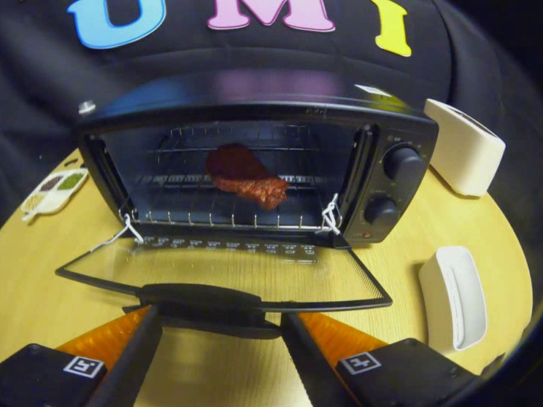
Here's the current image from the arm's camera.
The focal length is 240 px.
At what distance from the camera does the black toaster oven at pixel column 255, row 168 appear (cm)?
Maybe 26 cm.
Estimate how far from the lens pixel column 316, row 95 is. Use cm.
It's about 19 cm away.
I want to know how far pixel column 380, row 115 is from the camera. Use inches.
Roughly 7 in from the viewpoint.
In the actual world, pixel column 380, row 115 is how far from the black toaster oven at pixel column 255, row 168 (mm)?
Best guess: 149 mm.
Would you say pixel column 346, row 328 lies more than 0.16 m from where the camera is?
no
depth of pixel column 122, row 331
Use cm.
Estimated at 9 cm.
